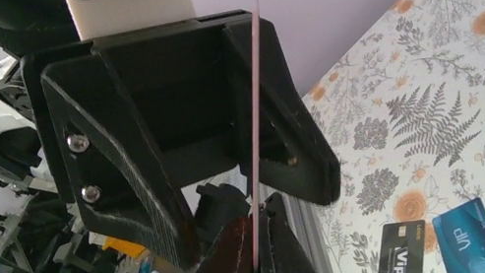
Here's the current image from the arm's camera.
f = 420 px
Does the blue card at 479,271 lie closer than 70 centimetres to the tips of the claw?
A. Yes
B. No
A. Yes
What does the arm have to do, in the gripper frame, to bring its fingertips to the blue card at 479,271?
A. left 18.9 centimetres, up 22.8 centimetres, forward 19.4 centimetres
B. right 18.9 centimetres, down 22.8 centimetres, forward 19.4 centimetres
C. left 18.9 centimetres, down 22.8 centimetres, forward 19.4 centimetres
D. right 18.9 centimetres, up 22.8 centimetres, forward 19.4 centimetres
B. right 18.9 centimetres, down 22.8 centimetres, forward 19.4 centimetres
